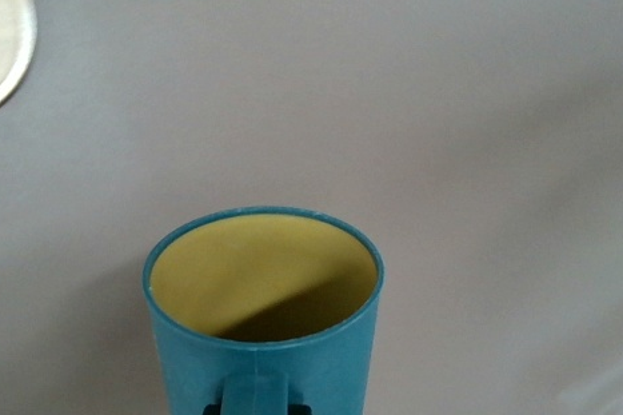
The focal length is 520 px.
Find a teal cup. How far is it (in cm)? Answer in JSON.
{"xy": [262, 294], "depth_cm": 20.5}
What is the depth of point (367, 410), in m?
0.516
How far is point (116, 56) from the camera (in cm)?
37.6
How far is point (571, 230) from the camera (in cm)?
61.6
